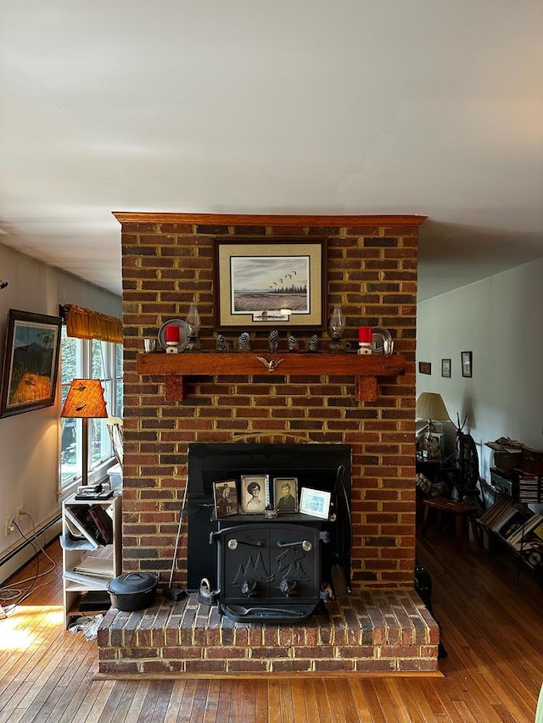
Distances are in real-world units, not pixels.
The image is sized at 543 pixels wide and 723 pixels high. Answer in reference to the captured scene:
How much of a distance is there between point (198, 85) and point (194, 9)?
1.11ft

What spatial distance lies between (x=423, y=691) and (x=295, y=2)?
2761 millimetres

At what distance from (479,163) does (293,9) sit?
3.99 ft

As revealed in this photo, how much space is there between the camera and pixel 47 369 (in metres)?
4.31

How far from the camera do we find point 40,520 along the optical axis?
4.32m

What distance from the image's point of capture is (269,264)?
295cm

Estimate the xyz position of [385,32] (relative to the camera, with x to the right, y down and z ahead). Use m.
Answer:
(0.26, -0.75, 1.22)

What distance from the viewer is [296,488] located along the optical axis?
117 inches

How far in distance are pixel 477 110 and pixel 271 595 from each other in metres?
2.36

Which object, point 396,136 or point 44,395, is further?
point 44,395

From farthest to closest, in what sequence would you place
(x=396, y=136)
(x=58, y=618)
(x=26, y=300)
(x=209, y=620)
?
(x=26, y=300) → (x=58, y=618) → (x=209, y=620) → (x=396, y=136)

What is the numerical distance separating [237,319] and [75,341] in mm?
2973

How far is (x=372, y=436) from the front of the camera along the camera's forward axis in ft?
9.90

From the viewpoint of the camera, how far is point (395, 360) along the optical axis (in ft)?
9.20

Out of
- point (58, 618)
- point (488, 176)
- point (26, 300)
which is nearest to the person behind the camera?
point (488, 176)

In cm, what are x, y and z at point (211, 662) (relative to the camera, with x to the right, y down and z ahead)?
(-29, 148, 262)

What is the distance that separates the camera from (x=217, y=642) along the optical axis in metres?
2.63

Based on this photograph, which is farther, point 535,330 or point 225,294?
point 535,330

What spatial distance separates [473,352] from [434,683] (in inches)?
136

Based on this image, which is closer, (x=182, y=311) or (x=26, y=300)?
(x=182, y=311)

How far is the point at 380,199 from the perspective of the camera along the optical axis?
8.52 ft

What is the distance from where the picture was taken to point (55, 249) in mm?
3809

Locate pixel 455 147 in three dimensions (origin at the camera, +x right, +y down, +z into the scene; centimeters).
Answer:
(66, -77, 192)
